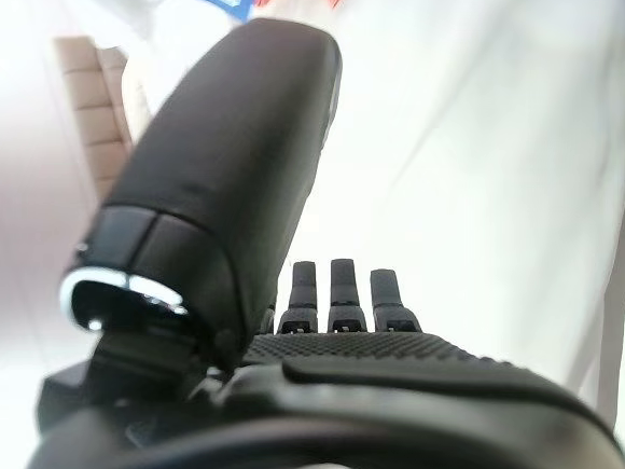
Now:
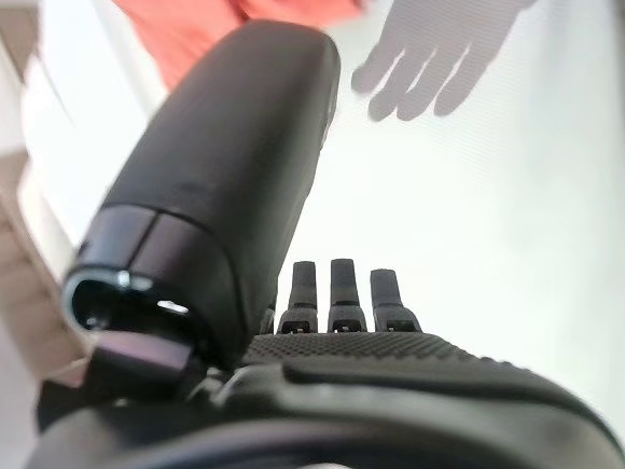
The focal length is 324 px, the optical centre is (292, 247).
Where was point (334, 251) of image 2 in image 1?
[348, 138]
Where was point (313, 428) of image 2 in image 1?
on the gripper
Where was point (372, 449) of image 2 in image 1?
on the gripper
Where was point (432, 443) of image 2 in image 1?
on the gripper
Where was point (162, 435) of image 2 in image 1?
on the gripper
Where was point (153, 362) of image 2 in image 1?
on the gripper
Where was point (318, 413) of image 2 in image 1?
on the gripper
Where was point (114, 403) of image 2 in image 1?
on the gripper
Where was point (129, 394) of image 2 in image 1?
on the gripper
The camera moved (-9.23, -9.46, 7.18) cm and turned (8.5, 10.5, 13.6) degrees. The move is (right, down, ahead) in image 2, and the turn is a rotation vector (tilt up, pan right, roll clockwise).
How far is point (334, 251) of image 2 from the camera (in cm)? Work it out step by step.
In image 1: (348, 138)
Lens distortion: small
Corrected for the turn = (348, 138) rotated by (-8.5, -10.5, -13.6) degrees = (267, 187)
Parallax in x = 267 − 334 = -67 px
Pixels from centre = 267 − 292 = -25 px
Depth = (focal length × move right − pixels from centre × move ahead) ÷ parallax = (324 × (-9.23) − (-25) × 7.18) ÷ (-67) = (-2990.52 − (-179.5)) ÷ (-67) = -2811.02 ÷ (-67) = 42.0 cm
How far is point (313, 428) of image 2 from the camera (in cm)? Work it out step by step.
In image 1: it moves with the camera, so can't triangulate
Depth by eye ≈ 4.5 cm
